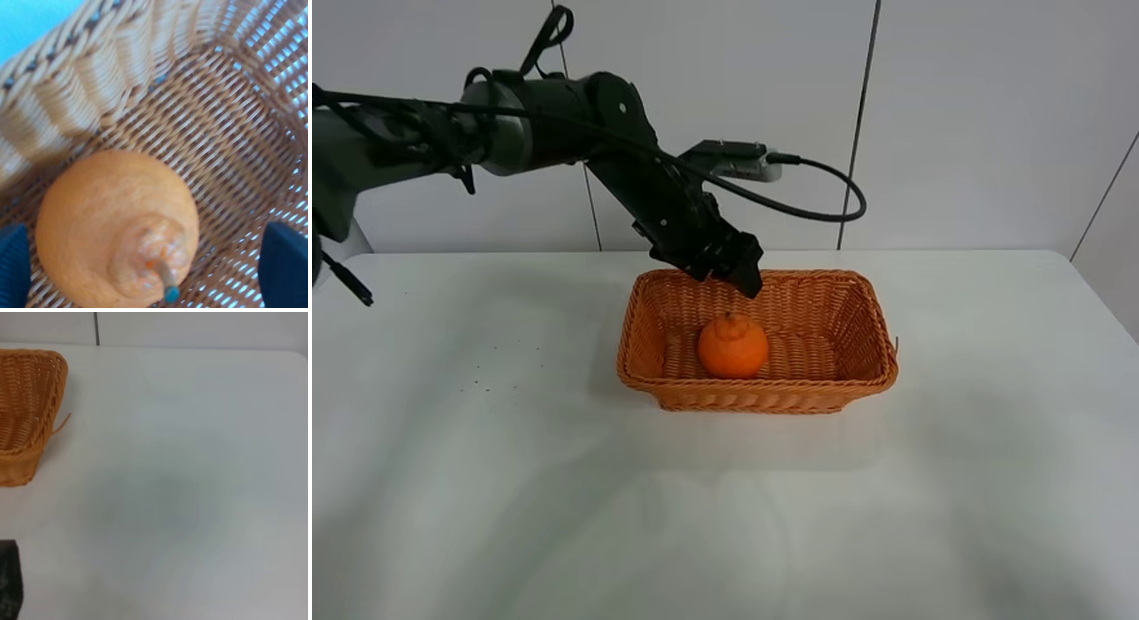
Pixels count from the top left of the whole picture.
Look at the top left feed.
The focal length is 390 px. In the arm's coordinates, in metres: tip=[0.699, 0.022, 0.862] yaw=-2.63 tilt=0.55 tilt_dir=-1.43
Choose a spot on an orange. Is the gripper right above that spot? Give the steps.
Orange: at (116, 225)
Spot straight below the gripper: (125, 240)
Error right in the image: about -0.002 m
Error up in the image: about 0.005 m
Image right, in the arm's axes = (cos(yaw), sin(yaw)) = (cos(-2.63), sin(-2.63)) = (-0.872, -0.490)
Image up, in the arm's axes = (-sin(yaw), cos(yaw)) = (0.490, -0.872)
Move = error right * image right + error up * image up = -0.002 * (-0.872, -0.490) + 0.005 * (0.490, -0.872) = (0.004, -0.003) m
Target = tip + move = (0.699, 0.022) + (0.004, -0.003) = (0.703, 0.019) m
Length of the move = sqrt(0.004^2 + (-0.003)^2) = 0.005 m
Lined up (within 0.02 m)? 0.005 < 0.02, so yes
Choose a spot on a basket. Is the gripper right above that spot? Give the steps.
Basket: at (119, 71)
Spot straight below the gripper: (125, 240)
Error right in the image: about 0.005 m
Error up in the image: about 0.080 m
Image right, in the arm's axes = (cos(yaw), sin(yaw)) = (cos(-2.63), sin(-2.63)) = (-0.872, -0.490)
Image up, in the arm's axes = (-sin(yaw), cos(yaw)) = (0.490, -0.872)
Move = error right * image right + error up * image up = 0.005 * (-0.872, -0.490) + 0.080 * (0.490, -0.872) = (0.035, -0.072) m
Target = tip + move = (0.699, 0.022) + (0.035, -0.072) = (0.734, -0.050) m
Length of the move = sqrt(0.035^2 + (-0.072)^2) = 0.080 m
Lined up (within 0.02 m)? 0.080 >= 0.02, so no
